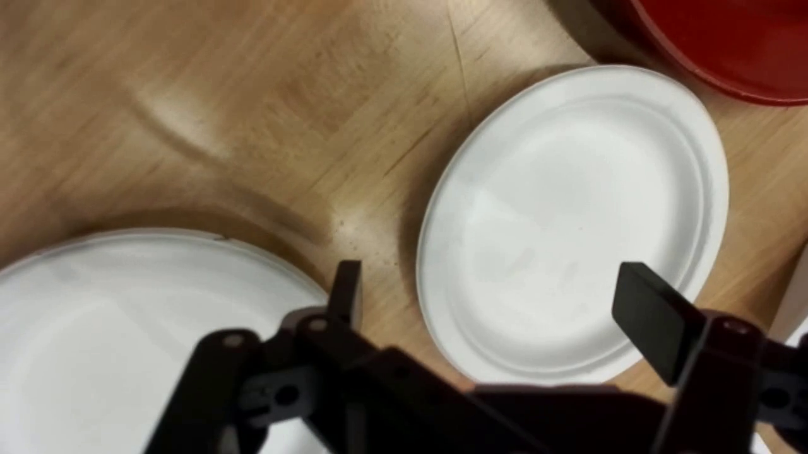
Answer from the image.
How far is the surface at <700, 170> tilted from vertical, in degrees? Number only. 58
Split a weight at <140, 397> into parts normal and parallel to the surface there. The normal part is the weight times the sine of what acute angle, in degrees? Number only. 86
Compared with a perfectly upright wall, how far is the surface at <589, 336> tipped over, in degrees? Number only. 57
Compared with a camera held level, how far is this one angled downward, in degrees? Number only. 65
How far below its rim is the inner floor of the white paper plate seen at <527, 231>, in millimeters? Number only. 14
